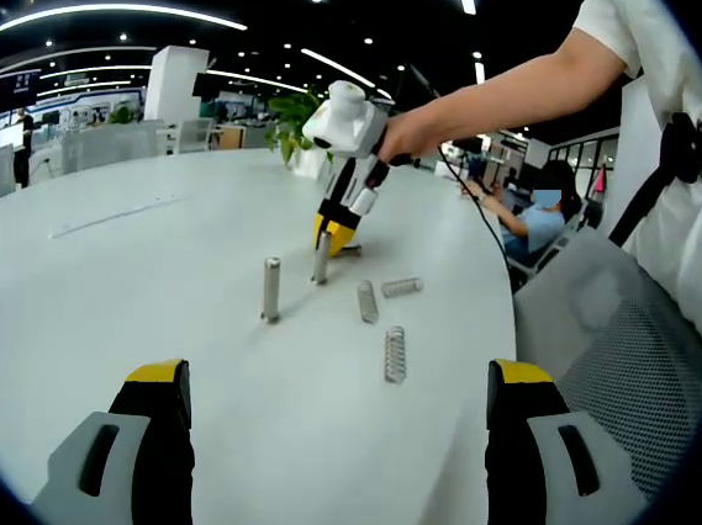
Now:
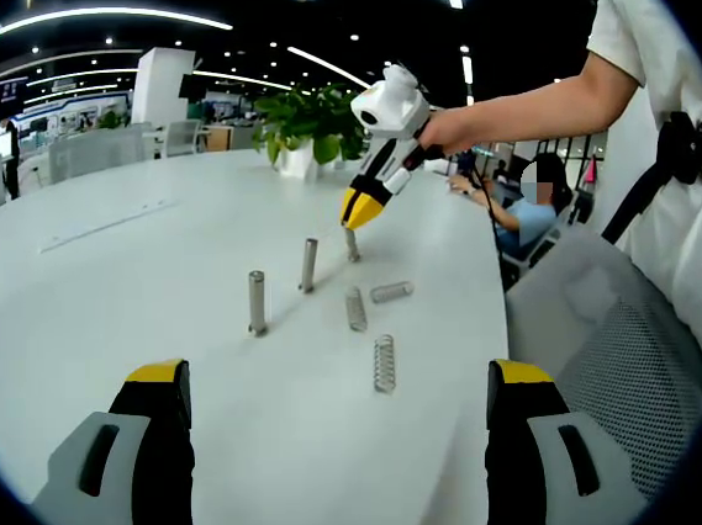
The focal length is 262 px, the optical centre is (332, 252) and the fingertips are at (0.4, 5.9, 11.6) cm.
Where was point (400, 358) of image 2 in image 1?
[410, 349]
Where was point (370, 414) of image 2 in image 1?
[378, 406]
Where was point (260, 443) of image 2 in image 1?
[268, 432]
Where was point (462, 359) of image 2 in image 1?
[468, 353]
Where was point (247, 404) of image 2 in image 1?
[256, 393]
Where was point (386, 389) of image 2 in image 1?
[396, 379]
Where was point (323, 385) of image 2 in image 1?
[334, 374]
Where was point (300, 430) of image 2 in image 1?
[308, 419]
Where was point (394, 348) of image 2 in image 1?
[404, 339]
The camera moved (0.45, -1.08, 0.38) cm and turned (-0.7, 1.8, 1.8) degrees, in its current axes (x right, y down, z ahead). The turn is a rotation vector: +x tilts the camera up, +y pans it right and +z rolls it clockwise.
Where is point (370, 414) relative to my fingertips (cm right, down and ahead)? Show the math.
Match in image 1: (378, 406)
Lens distortion: too large to triangulate
Depth ≈ 15.8 cm
Right of the camera ≈ 2.7 cm
Down from the camera ≈ 11.4 cm
Offset = (right, down, depth) - fingertips = (2.7, 11.4, 15.8) - (0.4, 5.9, 11.6) = (2.3, 5.5, 4.2) cm
Between the fingers? no
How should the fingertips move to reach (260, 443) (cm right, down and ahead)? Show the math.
Match in image 1: (268, 432)
Lens distortion: too large to triangulate
Depth ≈ 12.6 cm
Right of the camera ≈ -4.5 cm
Down from the camera ≈ 11.8 cm
Offset = (right, down, depth) - fingertips = (-4.5, 11.8, 12.6) - (0.4, 5.9, 11.6) = (-4.9, 5.9, 1.0) cm
Between the fingers? no
